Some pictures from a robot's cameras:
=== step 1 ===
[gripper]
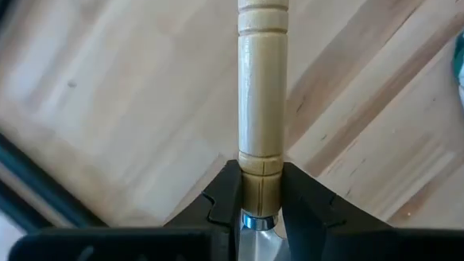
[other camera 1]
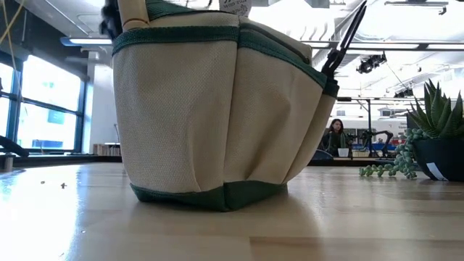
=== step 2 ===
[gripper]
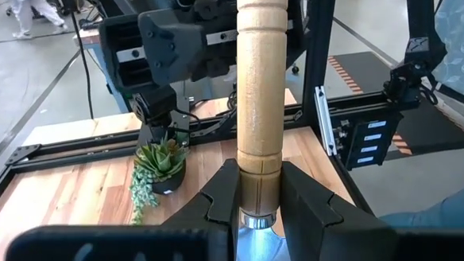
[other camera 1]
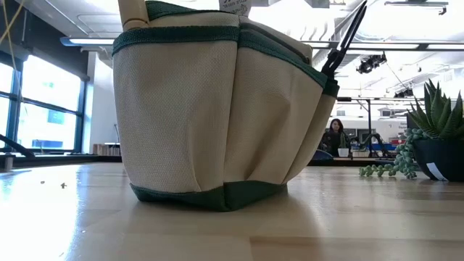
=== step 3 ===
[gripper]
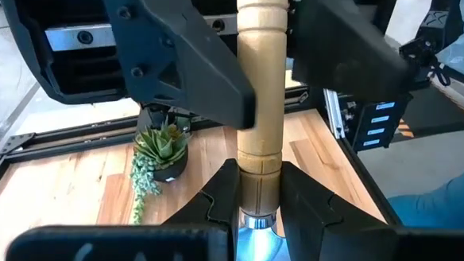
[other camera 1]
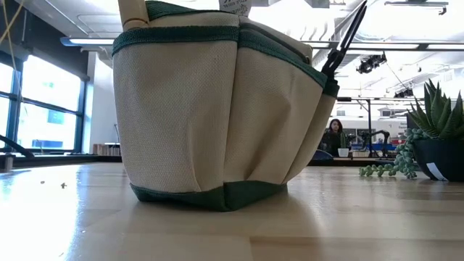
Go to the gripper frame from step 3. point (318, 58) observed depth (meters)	0.11
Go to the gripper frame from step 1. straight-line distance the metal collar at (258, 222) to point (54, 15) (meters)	0.35
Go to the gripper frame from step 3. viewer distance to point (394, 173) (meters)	1.51
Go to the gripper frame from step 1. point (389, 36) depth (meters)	0.25
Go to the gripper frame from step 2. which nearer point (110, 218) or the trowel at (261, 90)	trowel at (261, 90)
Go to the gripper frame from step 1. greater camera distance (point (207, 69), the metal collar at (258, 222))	point (207, 69)
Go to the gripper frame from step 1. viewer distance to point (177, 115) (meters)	0.30
